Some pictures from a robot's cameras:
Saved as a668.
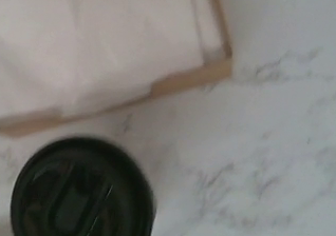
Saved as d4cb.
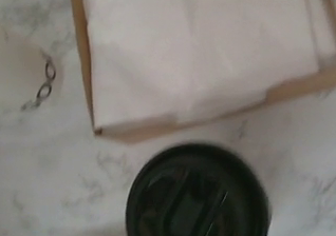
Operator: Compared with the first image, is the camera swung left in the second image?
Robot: Yes
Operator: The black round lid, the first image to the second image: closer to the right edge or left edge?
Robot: Right edge
